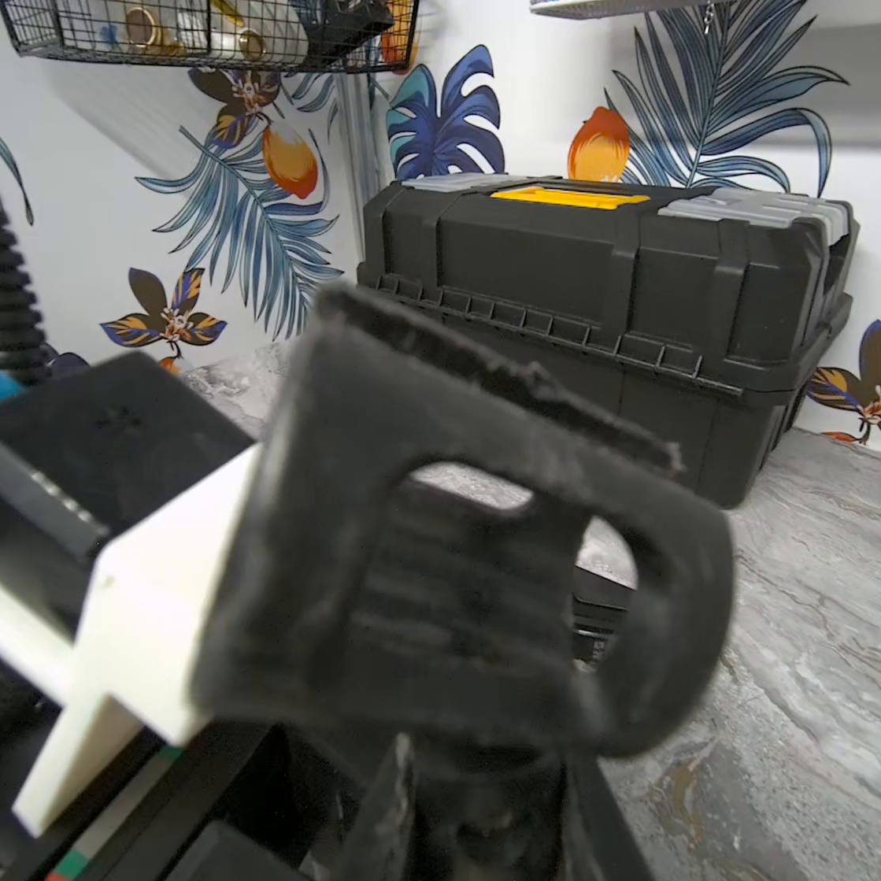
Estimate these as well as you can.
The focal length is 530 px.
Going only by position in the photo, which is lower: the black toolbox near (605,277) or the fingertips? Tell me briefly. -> In the photo, the fingertips appear lower than the black toolbox near (605,277).
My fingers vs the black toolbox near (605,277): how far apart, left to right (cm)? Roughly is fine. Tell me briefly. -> My estimate is 8cm to the right.
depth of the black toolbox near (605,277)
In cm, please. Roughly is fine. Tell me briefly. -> It's 38cm away.
